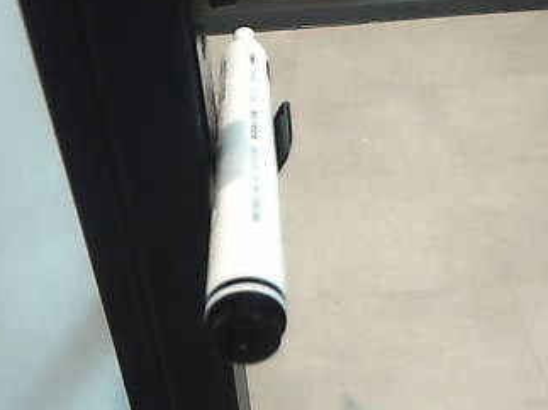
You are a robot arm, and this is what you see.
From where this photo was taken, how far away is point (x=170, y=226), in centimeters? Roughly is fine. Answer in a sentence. From the viewpoint of this photo, point (x=170, y=226) is 19 centimeters away.
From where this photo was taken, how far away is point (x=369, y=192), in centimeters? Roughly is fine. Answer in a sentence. From the viewpoint of this photo, point (x=369, y=192) is 145 centimeters away.
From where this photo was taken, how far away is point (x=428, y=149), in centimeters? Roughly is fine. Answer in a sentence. From the viewpoint of this photo, point (x=428, y=149) is 154 centimeters away.
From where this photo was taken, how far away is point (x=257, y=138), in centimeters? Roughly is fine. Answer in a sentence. From the viewpoint of this photo, point (x=257, y=138) is 19 centimeters away.
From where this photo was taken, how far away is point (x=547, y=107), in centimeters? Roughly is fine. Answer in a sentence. From the viewpoint of this photo, point (x=547, y=107) is 162 centimeters away.
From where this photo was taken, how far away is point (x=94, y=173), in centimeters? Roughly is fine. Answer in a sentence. From the viewpoint of this photo, point (x=94, y=173) is 19 centimeters away.
